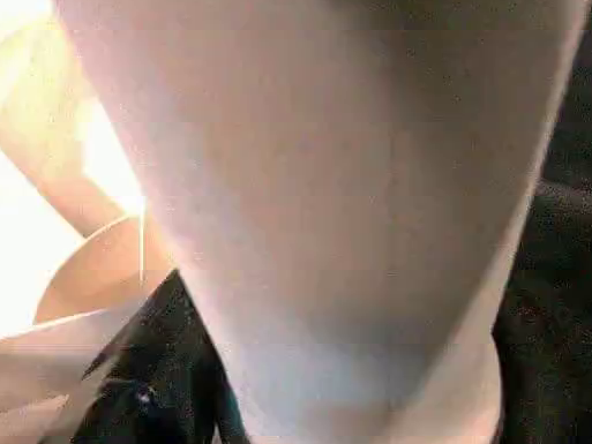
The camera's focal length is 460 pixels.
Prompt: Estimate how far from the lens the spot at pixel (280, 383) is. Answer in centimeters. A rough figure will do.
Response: around 7 centimeters

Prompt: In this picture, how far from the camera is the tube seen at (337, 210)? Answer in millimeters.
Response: around 46 millimeters

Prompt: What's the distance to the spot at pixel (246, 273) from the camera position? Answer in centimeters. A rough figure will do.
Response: around 5 centimeters

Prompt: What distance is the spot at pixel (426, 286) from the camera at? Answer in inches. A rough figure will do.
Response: around 2 inches

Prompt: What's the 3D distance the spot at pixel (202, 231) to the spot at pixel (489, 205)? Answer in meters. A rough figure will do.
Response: around 0.03 meters

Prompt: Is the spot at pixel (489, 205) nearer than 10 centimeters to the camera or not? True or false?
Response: true

